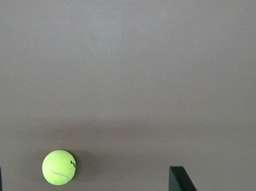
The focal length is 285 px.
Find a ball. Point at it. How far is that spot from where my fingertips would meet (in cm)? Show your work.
Where the fingertips would meet: at (86, 172), depth: about 16.4 cm
Ball: at (58, 167), depth: about 52.3 cm
Ahead = object depth - fingertip depth = 52.3 - 16.4 = 35.9 cm
Right of the fingertips: about -7.4 cm
Down from the fingertips: about 12.8 cm
Total distance = sqrt(ahead^2 + right^2 + down^2) = sqrt(35.9^2 + (-7.4)^2 + 12.8^2) = 38.8 cm
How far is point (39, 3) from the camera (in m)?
0.58
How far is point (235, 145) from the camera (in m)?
0.57
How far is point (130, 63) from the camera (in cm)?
58.0
